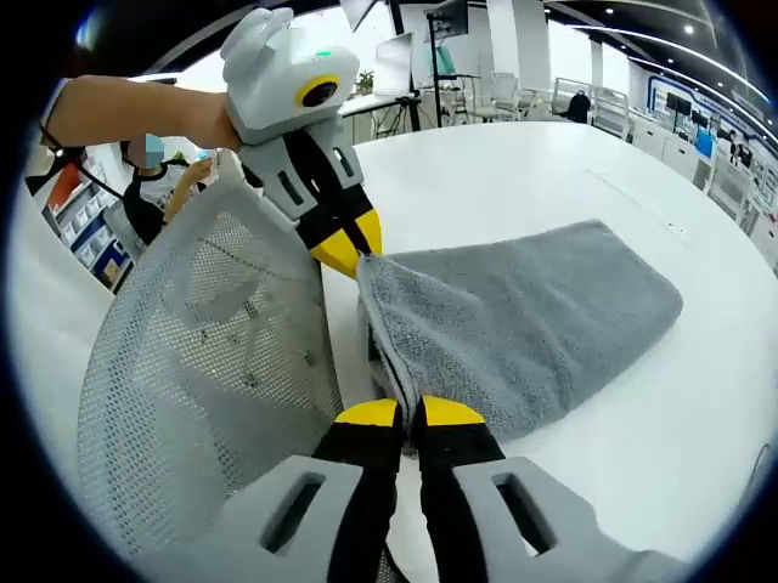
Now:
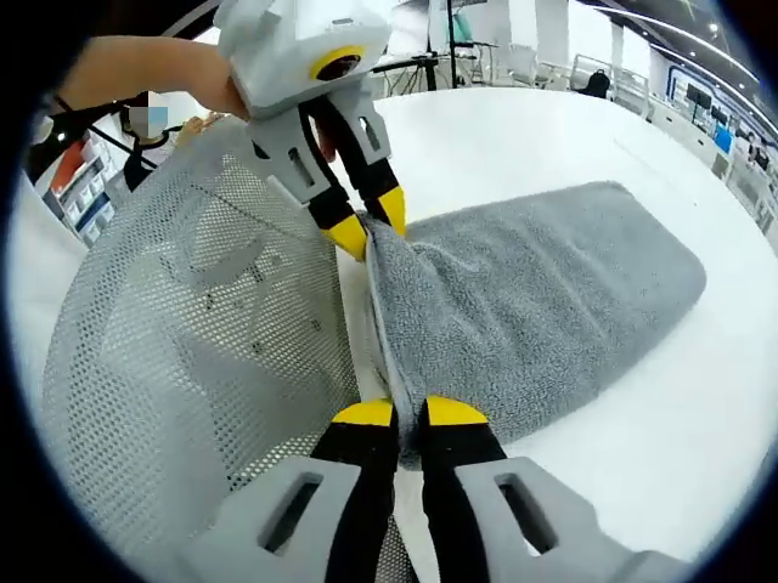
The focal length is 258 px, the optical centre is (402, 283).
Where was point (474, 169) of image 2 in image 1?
[452, 217]
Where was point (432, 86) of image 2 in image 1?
[416, 123]
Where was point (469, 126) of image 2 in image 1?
[450, 170]
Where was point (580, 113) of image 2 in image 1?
[561, 145]
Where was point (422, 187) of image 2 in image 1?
[403, 238]
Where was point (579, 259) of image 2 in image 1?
[545, 303]
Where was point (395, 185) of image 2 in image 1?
moved
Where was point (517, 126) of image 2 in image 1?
[496, 166]
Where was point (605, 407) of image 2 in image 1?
[571, 434]
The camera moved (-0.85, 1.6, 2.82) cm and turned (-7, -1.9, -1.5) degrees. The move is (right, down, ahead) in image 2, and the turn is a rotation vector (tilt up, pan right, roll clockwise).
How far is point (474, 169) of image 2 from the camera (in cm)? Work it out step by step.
Same point in image 1: (452, 217)
Lens distortion: too large to triangulate
Depth: about 29.4 cm
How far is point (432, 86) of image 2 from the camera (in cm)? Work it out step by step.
Same point in image 1: (416, 123)
Lens distortion: too large to triangulate
Depth: about 78.4 cm
